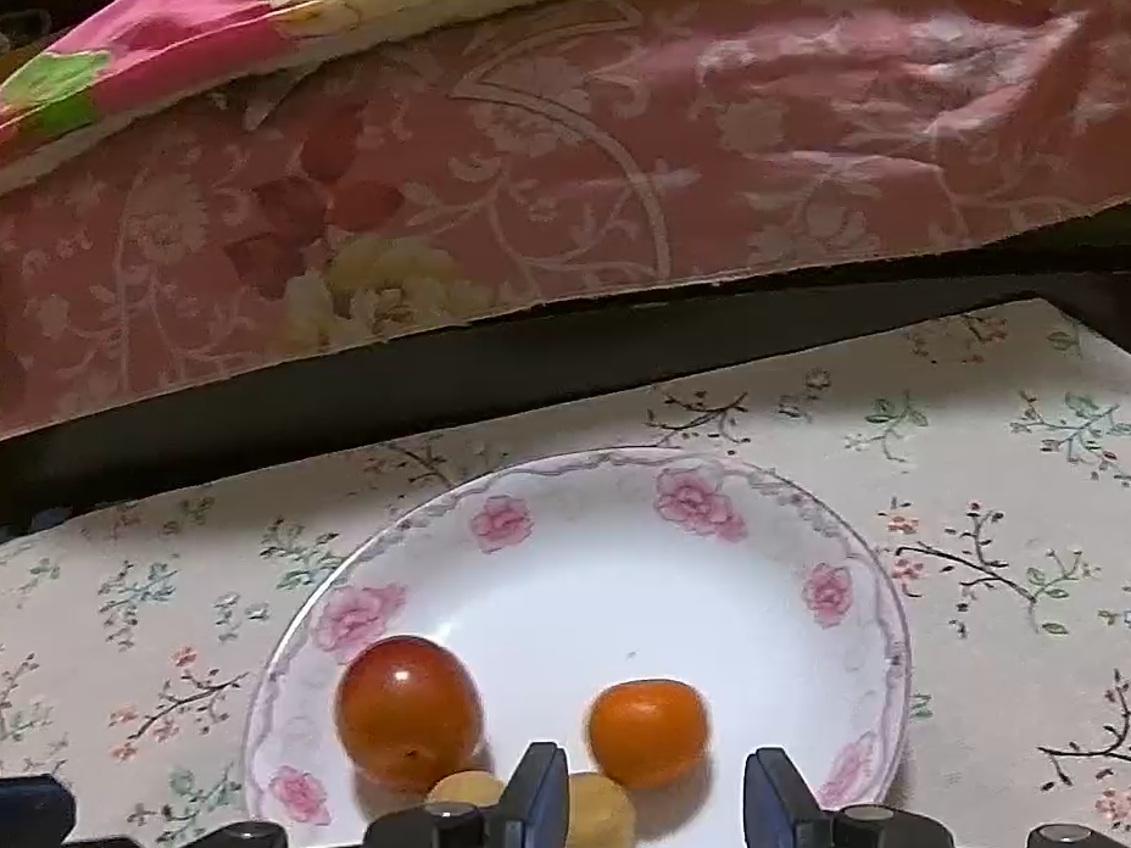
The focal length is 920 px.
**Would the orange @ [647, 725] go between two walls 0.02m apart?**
No

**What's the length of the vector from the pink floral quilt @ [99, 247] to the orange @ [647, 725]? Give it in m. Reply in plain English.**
0.327m

